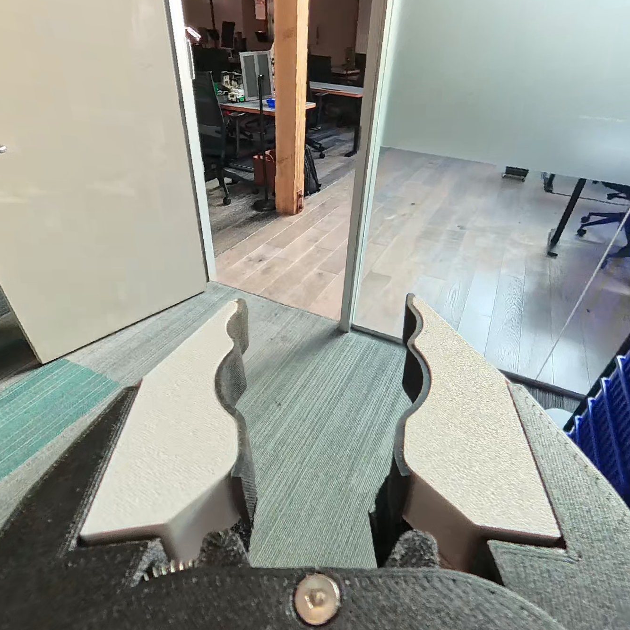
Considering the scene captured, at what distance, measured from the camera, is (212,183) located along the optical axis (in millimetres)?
3946

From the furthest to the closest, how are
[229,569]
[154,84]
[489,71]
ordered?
[154,84] > [489,71] > [229,569]

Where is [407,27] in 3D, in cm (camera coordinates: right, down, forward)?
(32.2, -98.4, 135.3)

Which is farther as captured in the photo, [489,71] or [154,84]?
[154,84]

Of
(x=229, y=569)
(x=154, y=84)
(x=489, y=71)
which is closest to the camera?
(x=229, y=569)

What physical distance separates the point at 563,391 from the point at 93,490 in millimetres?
2066

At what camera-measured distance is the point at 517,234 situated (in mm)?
3281

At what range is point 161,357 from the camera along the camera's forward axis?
1.829m

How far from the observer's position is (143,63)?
1.602 meters

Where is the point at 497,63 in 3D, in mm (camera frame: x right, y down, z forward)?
(606, -823, 1279)

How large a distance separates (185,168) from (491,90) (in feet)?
4.471

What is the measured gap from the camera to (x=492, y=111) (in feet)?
4.418

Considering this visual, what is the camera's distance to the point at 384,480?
1352 millimetres

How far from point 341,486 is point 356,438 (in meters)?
0.218

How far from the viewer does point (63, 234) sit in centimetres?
160.8

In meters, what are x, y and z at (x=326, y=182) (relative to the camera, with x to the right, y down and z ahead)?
(0.132, -1.412, 4.189)

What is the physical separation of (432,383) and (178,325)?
2089mm

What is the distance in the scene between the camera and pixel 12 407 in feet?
5.119

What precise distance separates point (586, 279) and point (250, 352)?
240.4 centimetres

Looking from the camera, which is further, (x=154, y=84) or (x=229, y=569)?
(x=154, y=84)

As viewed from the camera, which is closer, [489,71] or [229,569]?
[229,569]

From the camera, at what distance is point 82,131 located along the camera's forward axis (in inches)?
60.13
